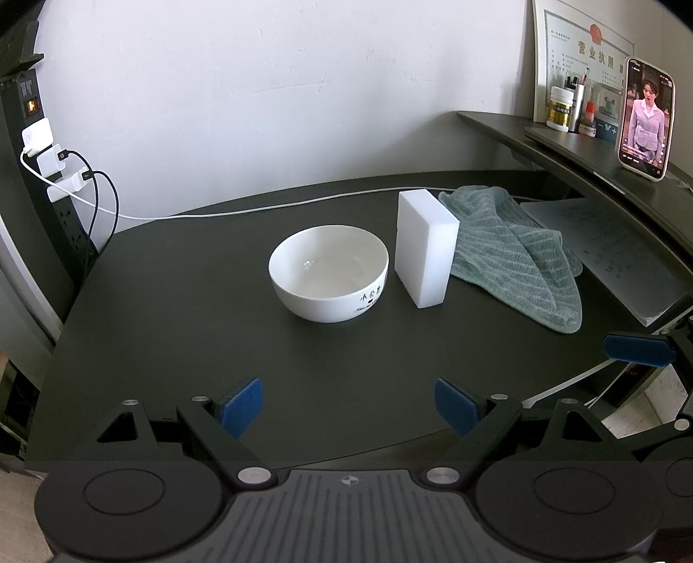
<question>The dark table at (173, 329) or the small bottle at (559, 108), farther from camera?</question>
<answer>the small bottle</answer>
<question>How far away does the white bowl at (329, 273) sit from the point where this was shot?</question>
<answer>Close to 39.3 centimetres.</answer>
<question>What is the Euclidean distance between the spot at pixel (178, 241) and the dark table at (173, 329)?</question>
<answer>Just about 22.4 centimetres.</answer>
